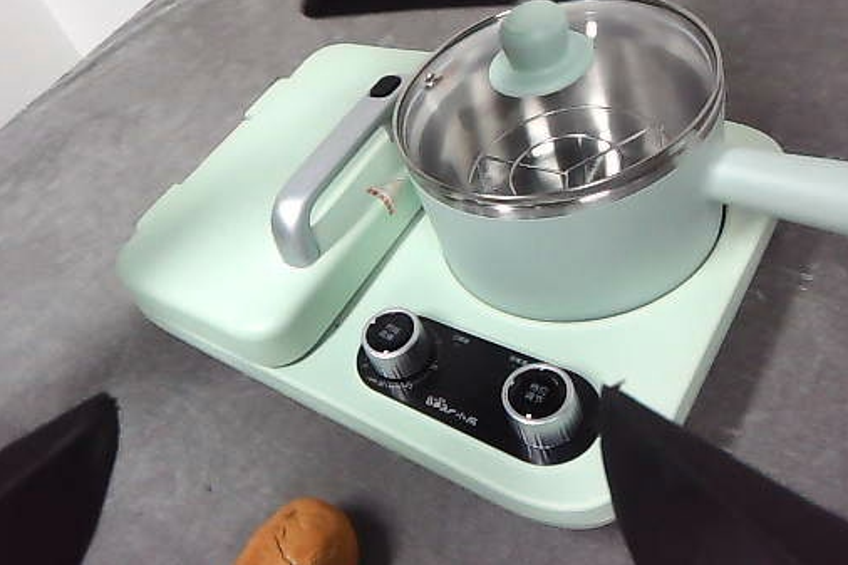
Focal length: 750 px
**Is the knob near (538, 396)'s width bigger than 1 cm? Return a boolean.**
True

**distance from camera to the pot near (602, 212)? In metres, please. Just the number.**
0.33

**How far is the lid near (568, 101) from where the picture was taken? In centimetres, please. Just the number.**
38

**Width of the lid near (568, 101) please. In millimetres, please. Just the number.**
95

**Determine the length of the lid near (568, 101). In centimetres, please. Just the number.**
15

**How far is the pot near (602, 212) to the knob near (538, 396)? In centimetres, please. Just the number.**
9

